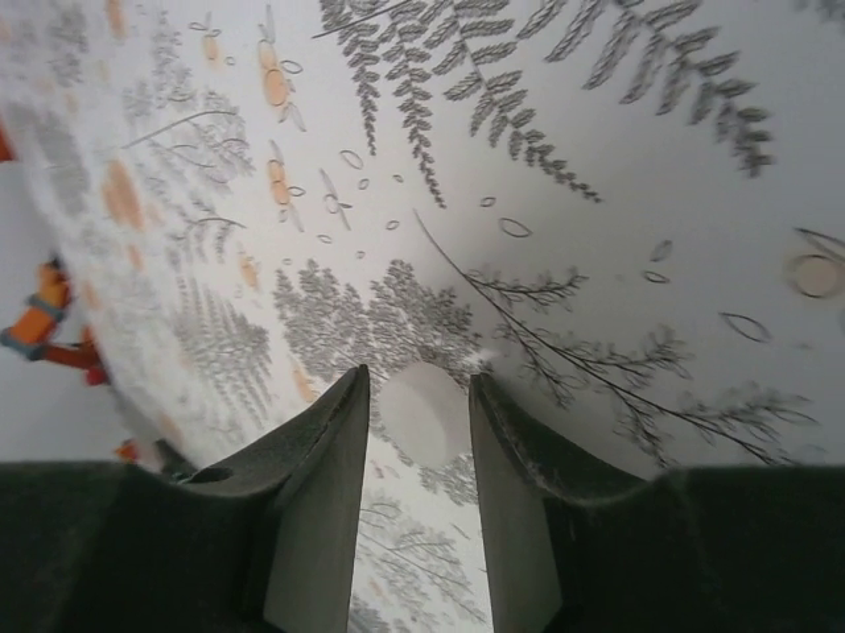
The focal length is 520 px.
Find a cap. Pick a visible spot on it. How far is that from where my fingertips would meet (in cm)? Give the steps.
Where the fingertips would meet: pixel (419, 381), depth ≈ 14.9 cm
Cap: pixel (423, 412), depth ≈ 17.5 cm
Forward = object depth - fingertip depth = 17.5 - 14.9 = 2.6 cm
Right of the fingertips ≈ 0.1 cm
Down from the fingertips ≈ 1.4 cm
Total distance = √(forward² + right² + down²) = √(2.6² + 0.1² + 1.4²) = 3.0 cm
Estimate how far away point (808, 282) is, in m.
0.083
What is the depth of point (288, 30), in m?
0.152
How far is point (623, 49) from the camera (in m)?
0.090
